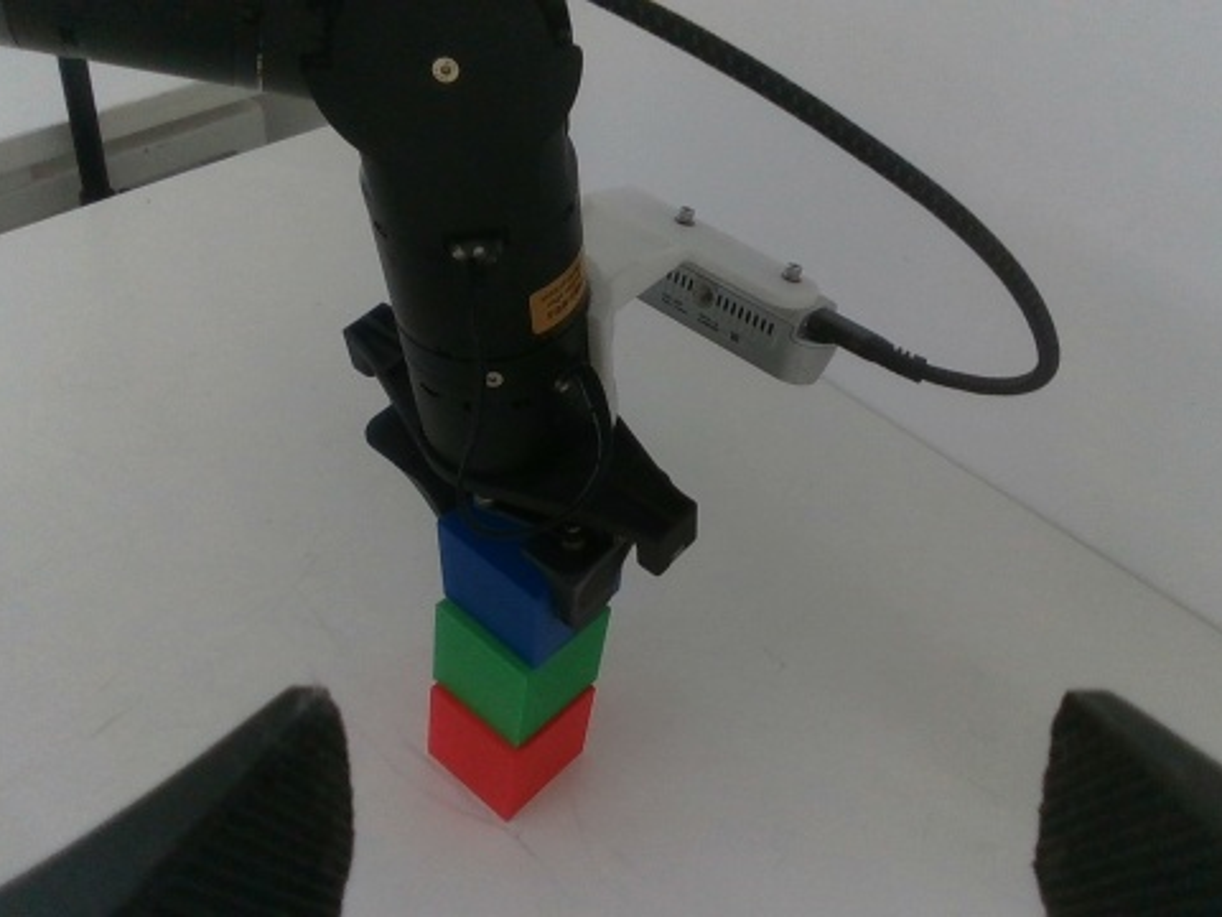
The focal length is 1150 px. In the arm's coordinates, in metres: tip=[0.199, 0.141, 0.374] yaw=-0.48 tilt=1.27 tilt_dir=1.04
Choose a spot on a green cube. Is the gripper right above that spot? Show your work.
Green cube: at (515, 696)
Where the gripper would land: below the picture
Gap right in the picture: about -0.014 m
Gap up in the picture: about 0.219 m
Picture right, in the arm's axes = (cos(yaw), sin(yaw)) = (cos(-0.48), sin(-0.48)) = (0.887, -0.462)
Picture up, in the arm's axes = (-sin(yaw), cos(yaw)) = (0.462, 0.887)
Move = gap right * picture right + gap up * picture up = -0.014 * (0.887, -0.462) + 0.219 * (0.462, 0.887) = (0.089, 0.201) m
Target = tip + move = (0.199, 0.141) + (0.089, 0.201) = (0.288, 0.342) m
Length of the move = sqrt(0.089^2 + 0.201^2) = 0.220 m
Lined up (within 0.02 m)? 0.220 >= 0.02, so no
